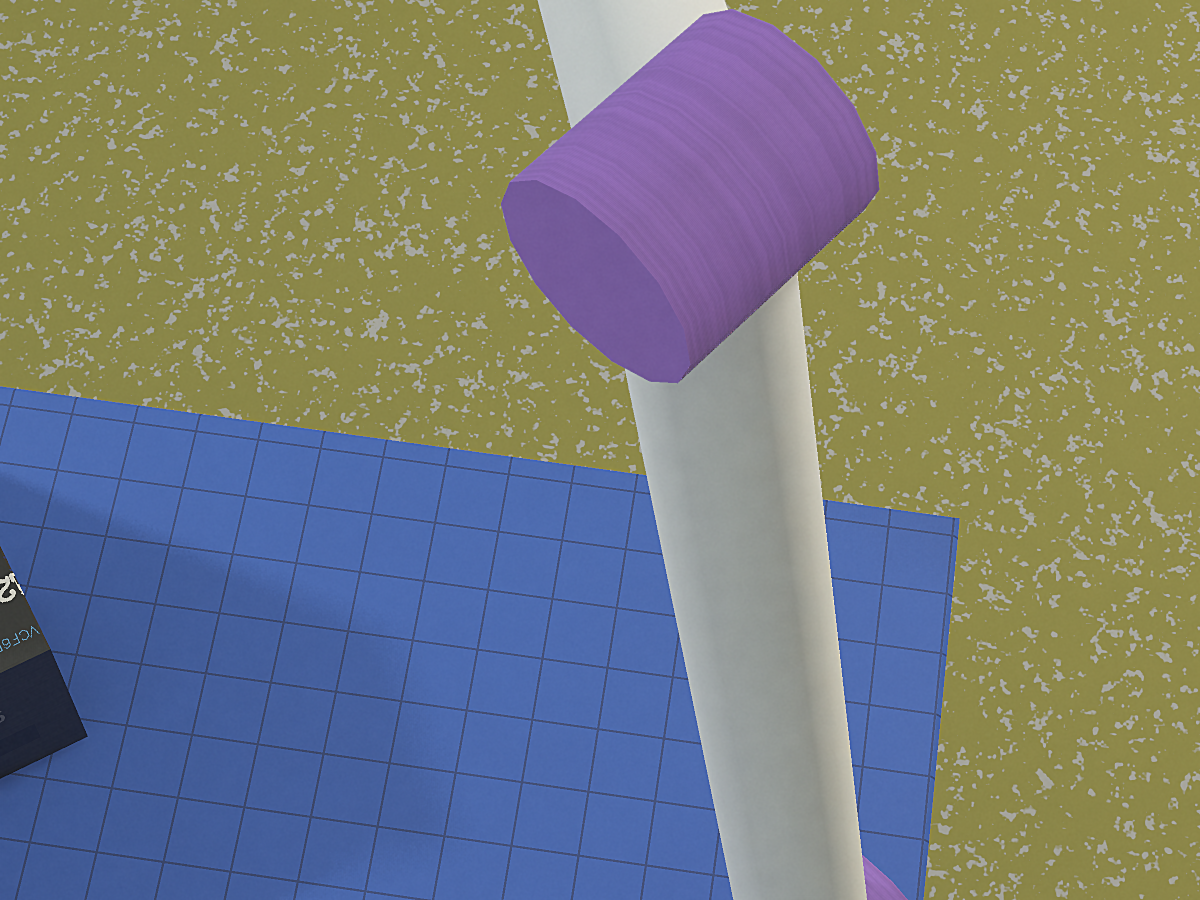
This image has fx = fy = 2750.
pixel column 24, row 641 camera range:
40 inches.
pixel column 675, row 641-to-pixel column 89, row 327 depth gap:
33 inches.
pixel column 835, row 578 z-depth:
45 inches.
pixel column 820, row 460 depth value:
76 inches.
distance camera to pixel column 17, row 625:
40 inches.
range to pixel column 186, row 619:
44 inches.
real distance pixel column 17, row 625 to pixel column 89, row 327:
38 inches.
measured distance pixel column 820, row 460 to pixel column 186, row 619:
34 inches.
